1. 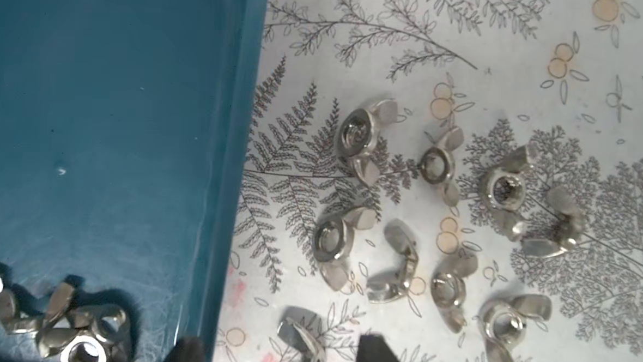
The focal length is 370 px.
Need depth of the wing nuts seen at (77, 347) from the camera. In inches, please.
Approximately 6.4 inches.
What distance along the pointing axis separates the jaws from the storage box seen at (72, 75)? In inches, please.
Approximately 3.8 inches.
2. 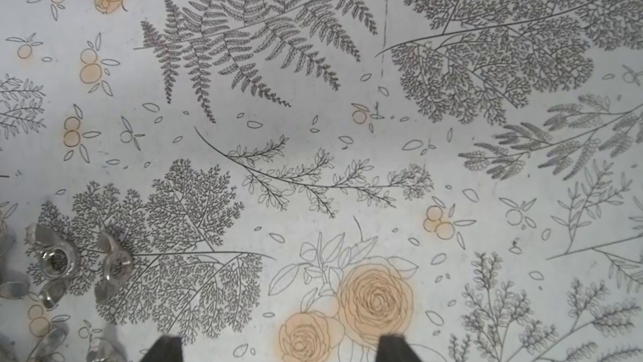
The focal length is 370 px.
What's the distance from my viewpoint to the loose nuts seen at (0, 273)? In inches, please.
Approximately 7.8 inches.
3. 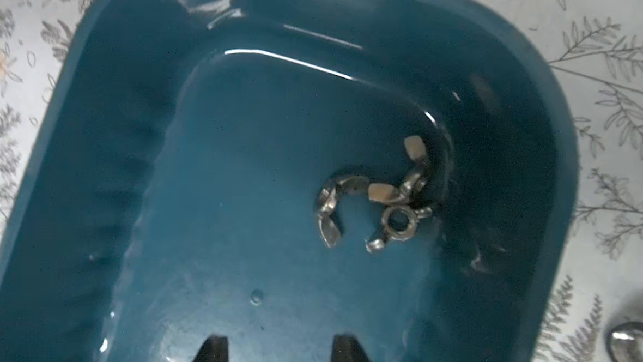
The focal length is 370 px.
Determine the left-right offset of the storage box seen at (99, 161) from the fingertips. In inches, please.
3.0 inches left.
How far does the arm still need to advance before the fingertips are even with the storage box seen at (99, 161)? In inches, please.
Approximately 2.8 inches.
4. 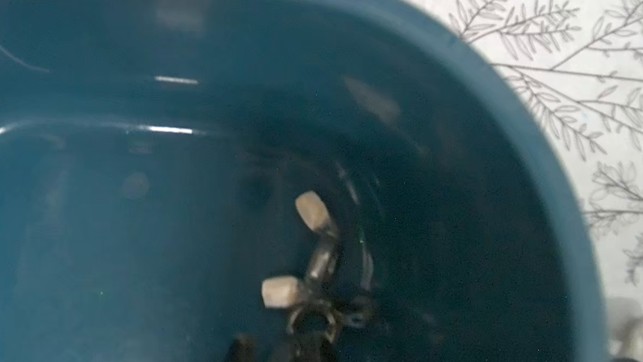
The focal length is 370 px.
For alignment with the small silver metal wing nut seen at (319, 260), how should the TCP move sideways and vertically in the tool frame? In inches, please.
0.4 inches right, then 0.5 inches up.
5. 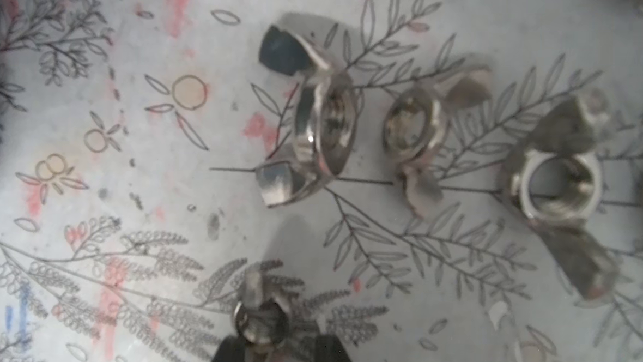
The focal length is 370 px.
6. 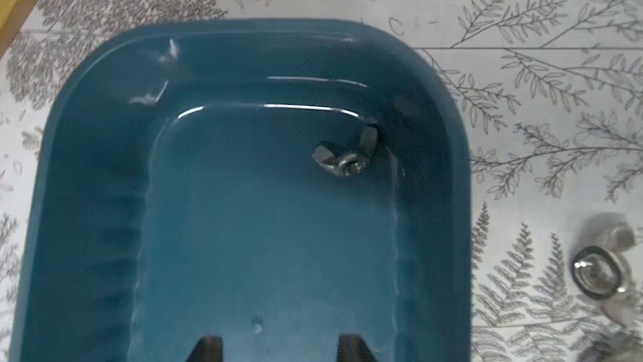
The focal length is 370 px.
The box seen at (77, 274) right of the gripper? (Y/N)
N.
